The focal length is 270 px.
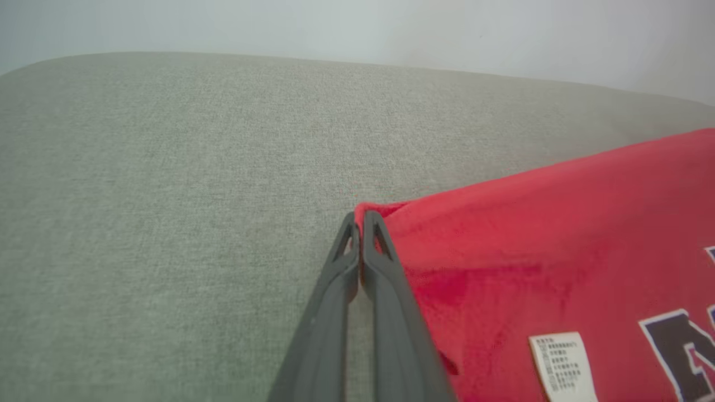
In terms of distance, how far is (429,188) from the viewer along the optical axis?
186mm

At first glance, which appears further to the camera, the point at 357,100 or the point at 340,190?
the point at 357,100

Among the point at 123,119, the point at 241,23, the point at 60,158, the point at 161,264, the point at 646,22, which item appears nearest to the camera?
the point at 161,264

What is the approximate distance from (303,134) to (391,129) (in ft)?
0.23

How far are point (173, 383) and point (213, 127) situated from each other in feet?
0.52

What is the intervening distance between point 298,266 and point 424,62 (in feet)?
1.55

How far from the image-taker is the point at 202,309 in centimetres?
11.9

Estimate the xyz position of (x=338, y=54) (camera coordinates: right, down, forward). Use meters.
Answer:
(-0.034, -0.266, 0.450)

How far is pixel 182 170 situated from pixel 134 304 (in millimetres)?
82

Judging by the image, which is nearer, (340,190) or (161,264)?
(161,264)

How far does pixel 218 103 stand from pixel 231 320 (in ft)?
0.57

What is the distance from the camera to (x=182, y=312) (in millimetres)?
116

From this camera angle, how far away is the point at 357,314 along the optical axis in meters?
0.12

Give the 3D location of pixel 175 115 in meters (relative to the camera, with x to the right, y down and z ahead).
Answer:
(-0.136, -0.073, 0.196)

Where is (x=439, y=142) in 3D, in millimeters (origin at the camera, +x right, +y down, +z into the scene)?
(66, -58, 222)

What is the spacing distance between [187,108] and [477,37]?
474 millimetres

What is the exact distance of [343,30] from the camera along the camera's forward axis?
0.42m

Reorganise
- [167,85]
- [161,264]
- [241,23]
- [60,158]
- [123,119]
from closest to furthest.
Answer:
[161,264] → [60,158] → [123,119] → [167,85] → [241,23]

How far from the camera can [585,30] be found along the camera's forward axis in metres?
0.46

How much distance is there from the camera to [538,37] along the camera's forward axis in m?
0.47

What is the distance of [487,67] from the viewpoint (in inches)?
19.51

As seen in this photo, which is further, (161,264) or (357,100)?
(357,100)

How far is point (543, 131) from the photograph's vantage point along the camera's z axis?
0.27m
